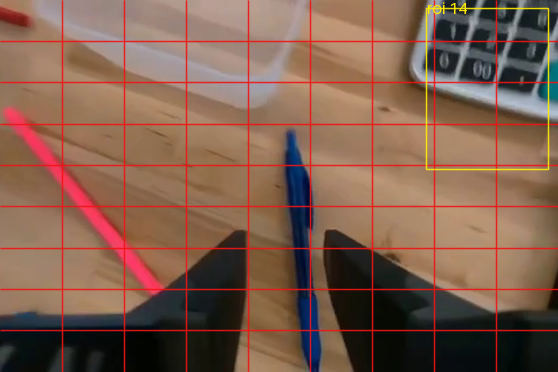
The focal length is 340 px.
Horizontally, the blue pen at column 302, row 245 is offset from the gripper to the right.
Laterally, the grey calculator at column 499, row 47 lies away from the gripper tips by 13.1 cm right.
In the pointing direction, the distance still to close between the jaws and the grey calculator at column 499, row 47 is 11.5 cm.
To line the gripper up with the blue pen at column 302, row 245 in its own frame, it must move 4.5 cm down.
